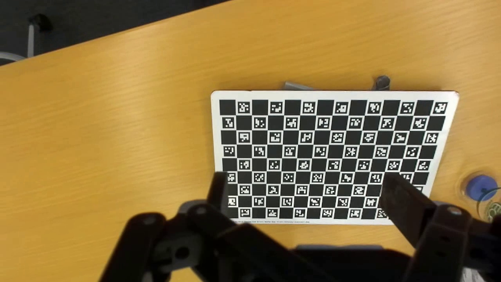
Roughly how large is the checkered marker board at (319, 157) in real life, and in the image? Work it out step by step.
Actual size ≈ 29.8 cm
Endpoints: (214, 157), (439, 157)
Apparent size = 439 − 214 = 225 px
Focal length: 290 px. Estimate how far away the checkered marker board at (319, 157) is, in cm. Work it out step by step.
Depth = focal length × actual size ÷ apparent size = 290 × 29.8 ÷ 225 = 38.4 cm
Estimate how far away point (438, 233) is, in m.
0.094
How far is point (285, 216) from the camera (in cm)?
42.2
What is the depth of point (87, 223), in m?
0.443
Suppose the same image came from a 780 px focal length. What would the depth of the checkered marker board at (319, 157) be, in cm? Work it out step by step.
Depth = focal length × actual size ÷ apparent size = 780 × 29.8 ÷ 225 = 103.3 cm
